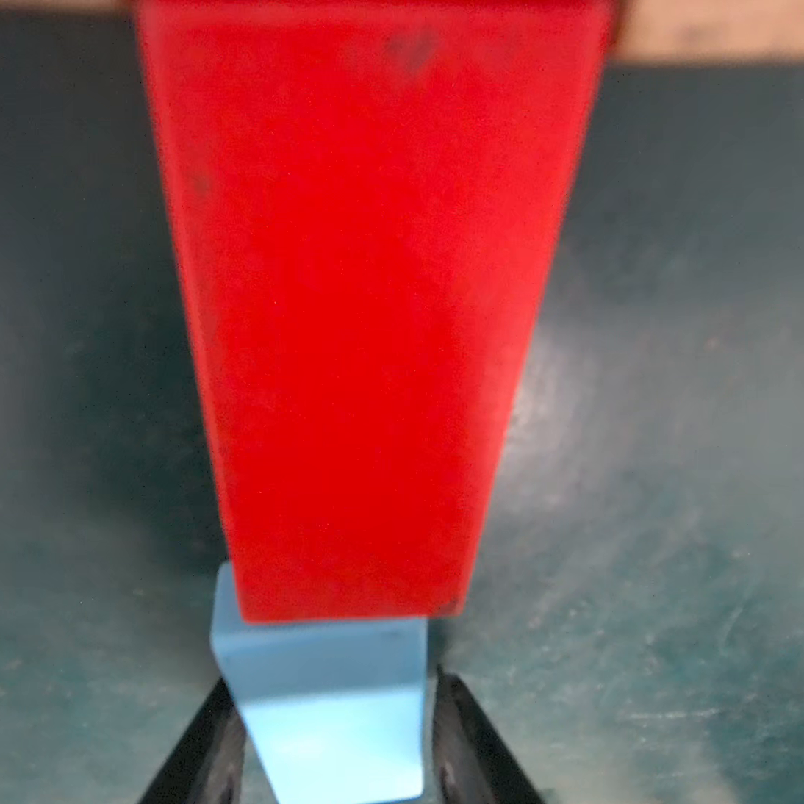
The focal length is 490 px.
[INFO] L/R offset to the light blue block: 0.2cm to the left.
